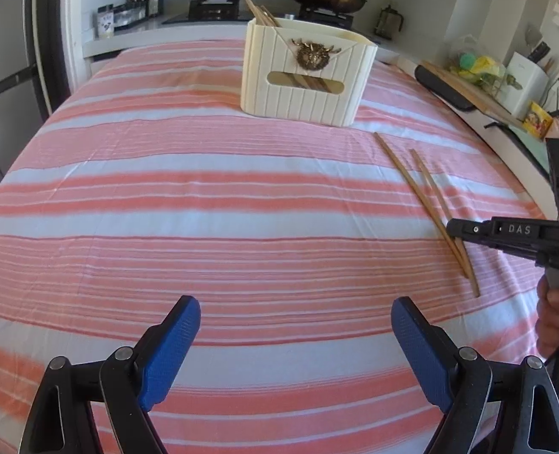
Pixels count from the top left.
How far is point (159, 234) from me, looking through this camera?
190 mm.
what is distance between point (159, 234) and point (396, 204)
224 mm.
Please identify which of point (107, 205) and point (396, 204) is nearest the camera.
Point (107, 205).
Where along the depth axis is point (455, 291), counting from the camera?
189 mm.
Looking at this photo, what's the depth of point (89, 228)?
181 mm.
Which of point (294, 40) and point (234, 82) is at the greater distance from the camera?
Point (234, 82).
